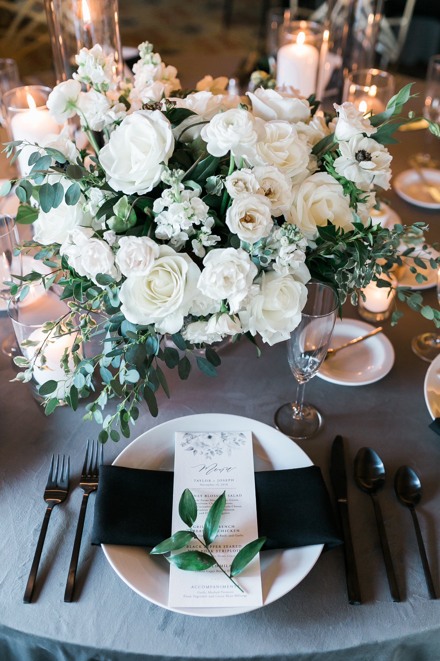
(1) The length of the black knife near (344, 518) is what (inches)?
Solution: Approximately 8.5 in
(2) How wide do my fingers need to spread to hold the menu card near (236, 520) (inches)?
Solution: Approximately 4.0 in
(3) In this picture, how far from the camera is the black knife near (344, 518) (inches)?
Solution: Approximately 36.3 in
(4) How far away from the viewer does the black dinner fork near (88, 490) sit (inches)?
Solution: Approximately 37.1 in
